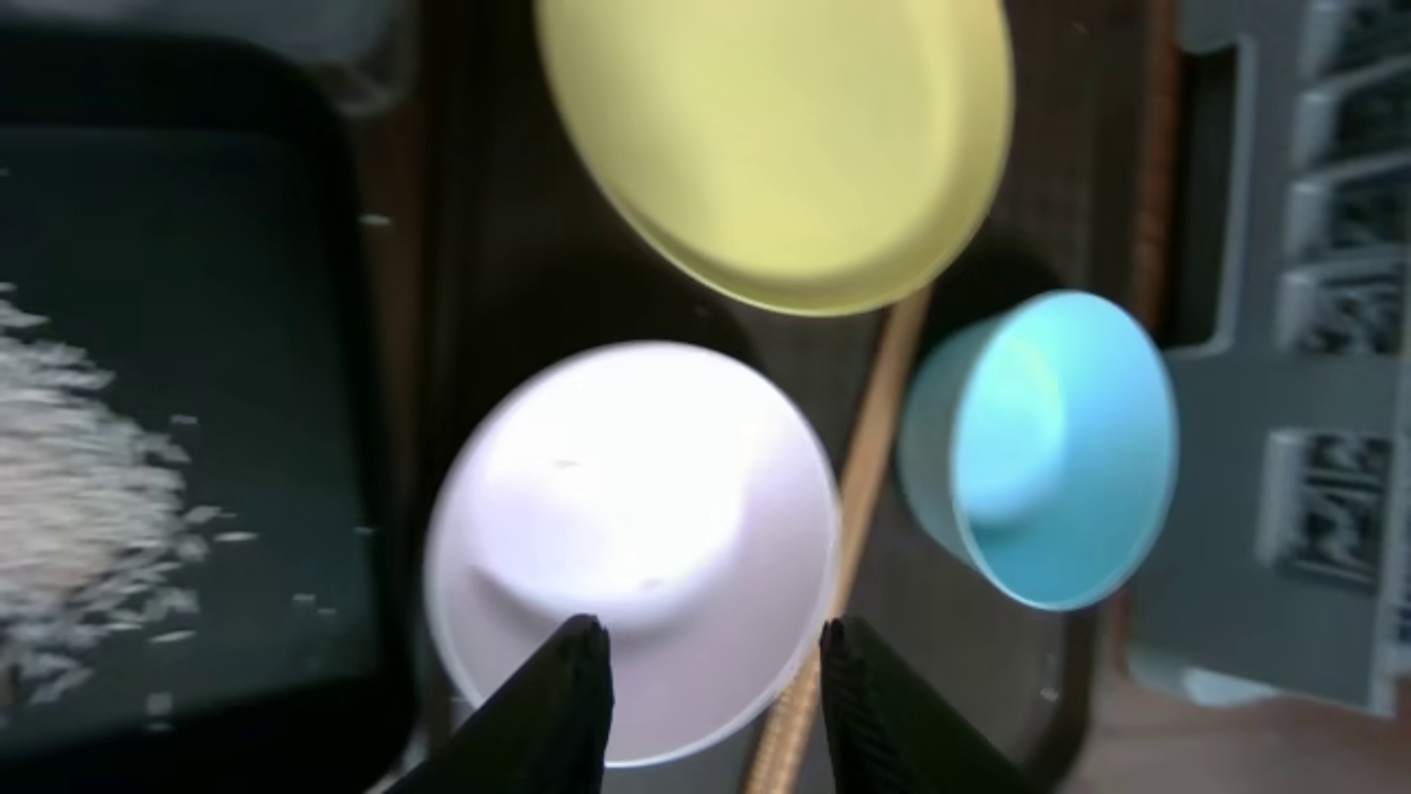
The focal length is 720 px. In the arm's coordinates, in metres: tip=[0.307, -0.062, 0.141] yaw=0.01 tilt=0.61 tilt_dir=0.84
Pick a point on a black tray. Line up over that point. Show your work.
Black tray: at (184, 250)
Where the gripper would land: (513, 497)
Offset right in the image ≈ -0.086 m
Offset up in the image ≈ 0.071 m
Image right, in the arm's axes = (cos(yaw), sin(yaw)) = (cos(0.01), sin(0.01)) = (1.000, 0.010)
Image up, in the arm's axes = (-sin(yaw), cos(yaw)) = (-0.010, 1.000)
Move = offset right · image right + offset up · image up = -0.086 · (1.000, 0.010) + 0.071 · (-0.010, 1.000) = (-0.087, 0.070) m
New position = tip + move = (0.307, -0.062) + (-0.087, 0.070) = (0.220, 0.008) m
Distance to move = √((-0.087)² + 0.070²) = 0.112 m
Lined up to begin with (within 0.02 m)? 0.112 ≥ 0.02, so no
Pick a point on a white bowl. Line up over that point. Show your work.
White bowl: at (640, 497)
Where the gripper would land: (513, 497)
Offset right in the image ≈ 0.043 m
Offset up in the image ≈ -0.002 m
Image right, in the arm's axes = (cos(yaw), sin(yaw)) = (cos(0.01), sin(0.01)) = (1.000, 0.010)
Image up, in the arm's axes = (-sin(yaw), cos(yaw)) = (-0.010, 1.000)
Move = offset right · image right + offset up · image up = 0.043 · (1.000, 0.010) + (-0.002) · (-0.010, 1.000) = (0.043, -0.002) m
New position = tip + move = (0.307, -0.062) + (0.043, -0.002) = (0.350, -0.064) m
Distance to move = √(0.043² + (-0.002)²) = 0.043 m
Lined up to begin with (within 0.02 m)? 0.043 ≥ 0.02, so no
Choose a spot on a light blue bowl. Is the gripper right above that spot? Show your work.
Light blue bowl: at (1037, 442)
Where the gripper would land: (513, 497)
Offset right in the image ≈ 0.226 m
Offset up in the image ≈ 0.012 m
Image right, in the arm's axes = (cos(yaw), sin(yaw)) = (cos(0.01), sin(0.01)) = (1.000, 0.010)
Image up, in the arm's axes = (-sin(yaw), cos(yaw)) = (-0.010, 1.000)
Move = offset right · image right + offset up · image up = 0.226 · (1.000, 0.010) + 0.012 · (-0.010, 1.000) = (0.226, 0.014) m
New position = tip + move = (0.307, -0.062) + (0.226, 0.014) = (0.533, -0.048) m
Distance to move = √(0.226² + 0.014²) = 0.226 m
Lined up (within 0.02 m)? 0.226 ≥ 0.02, so no
